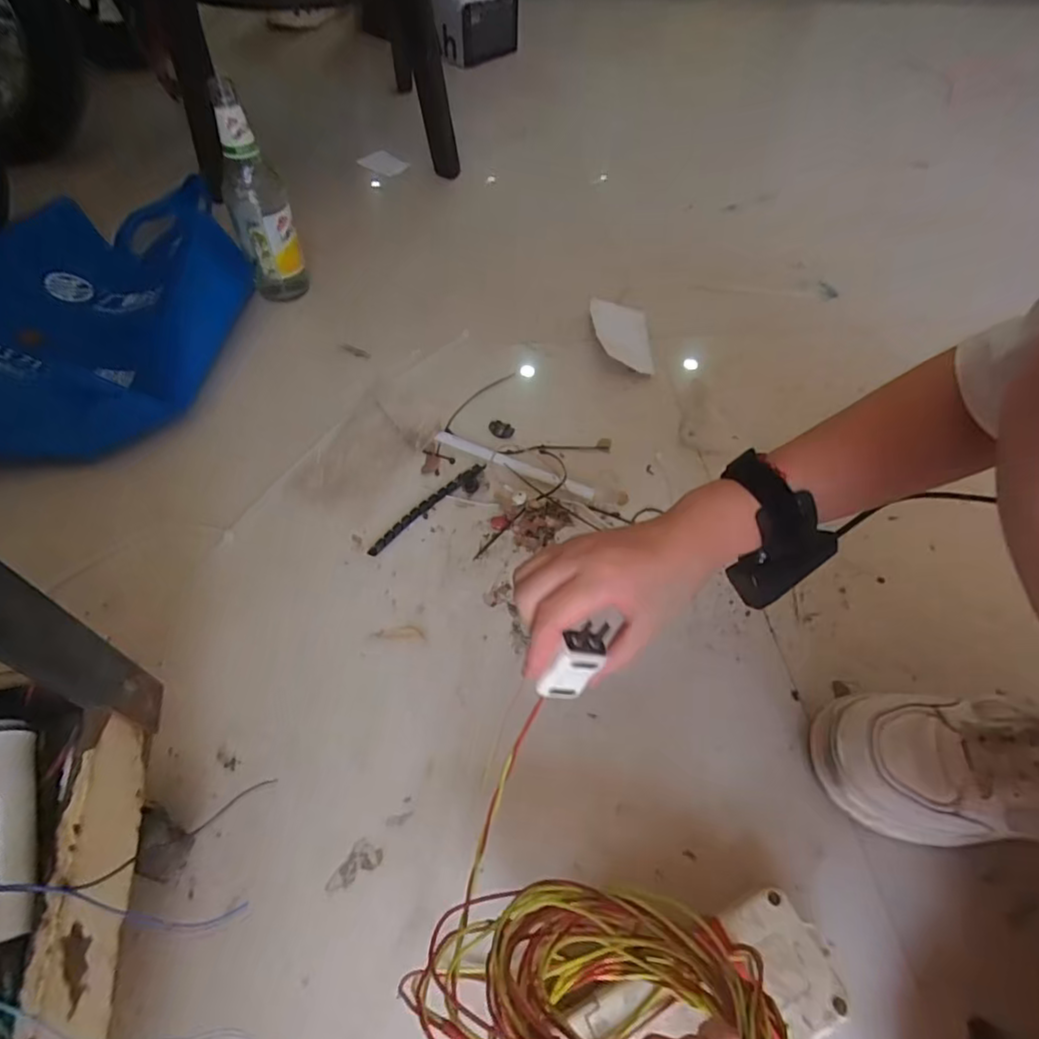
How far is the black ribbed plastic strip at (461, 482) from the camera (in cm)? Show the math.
Opposite edges: (368, 548), (484, 471)
Physical span ≈ 14.3 cm
Span in the image = √((484 − 368)² + (548 − 471)²) = 139 px
Focal length ≈ 580 px
Distance from the camera = focal length × physical span ÷ span in the image = 580 × 14.3 ÷ 139 = 59.7 cm
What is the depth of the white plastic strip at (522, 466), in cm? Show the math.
Opposite edges: (435, 435), (595, 497)
Physical span ≈ 18.7 cm
Span in the image = √((595 − 435)² + (497 − 435)²) = 172 px
Distance from the camera = focal length × physical span ÷ span in the image = 580 × 18.7 ÷ 172 = 63.1 cm
